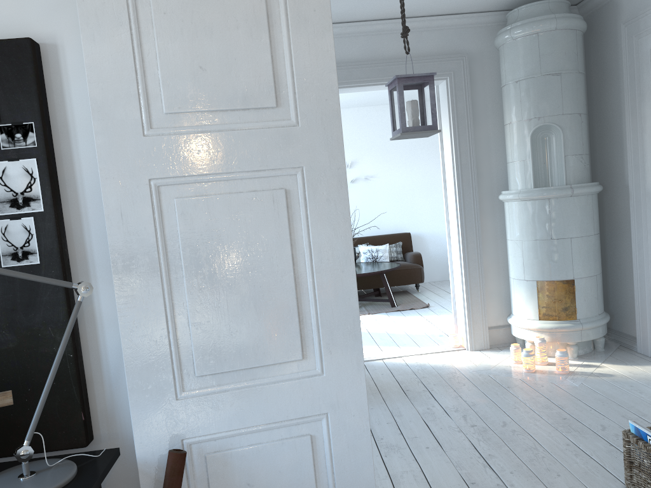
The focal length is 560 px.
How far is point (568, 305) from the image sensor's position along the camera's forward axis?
4.31 meters

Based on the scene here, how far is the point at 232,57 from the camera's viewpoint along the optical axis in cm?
153

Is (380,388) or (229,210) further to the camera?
(380,388)

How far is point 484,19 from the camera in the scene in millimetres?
4627

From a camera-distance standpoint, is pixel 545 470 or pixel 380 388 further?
pixel 380 388

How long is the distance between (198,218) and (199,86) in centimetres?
35

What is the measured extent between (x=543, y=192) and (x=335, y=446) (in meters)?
3.20

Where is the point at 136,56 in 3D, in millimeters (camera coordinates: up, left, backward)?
(515, 493, -1470)

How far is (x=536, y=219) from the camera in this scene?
4.32m

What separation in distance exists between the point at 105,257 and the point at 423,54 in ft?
12.3

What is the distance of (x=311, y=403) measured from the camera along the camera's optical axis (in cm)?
164

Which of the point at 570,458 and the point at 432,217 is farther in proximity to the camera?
the point at 432,217

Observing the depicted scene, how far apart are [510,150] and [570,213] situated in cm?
69

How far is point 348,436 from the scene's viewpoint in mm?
1669

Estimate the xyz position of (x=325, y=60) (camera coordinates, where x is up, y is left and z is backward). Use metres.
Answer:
(0.55, 0.00, -1.58)

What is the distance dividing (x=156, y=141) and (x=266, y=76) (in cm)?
35

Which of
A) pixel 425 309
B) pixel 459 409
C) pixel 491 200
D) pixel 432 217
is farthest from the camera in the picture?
pixel 432 217

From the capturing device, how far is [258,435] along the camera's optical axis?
1614 mm

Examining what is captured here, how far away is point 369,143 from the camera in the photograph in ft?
28.5

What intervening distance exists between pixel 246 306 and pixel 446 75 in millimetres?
3703

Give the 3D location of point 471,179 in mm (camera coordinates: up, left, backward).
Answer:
(631, -1229, -4748)

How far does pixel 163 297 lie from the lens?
1.52m

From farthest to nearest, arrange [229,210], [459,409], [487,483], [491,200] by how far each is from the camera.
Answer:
[491,200]
[459,409]
[487,483]
[229,210]
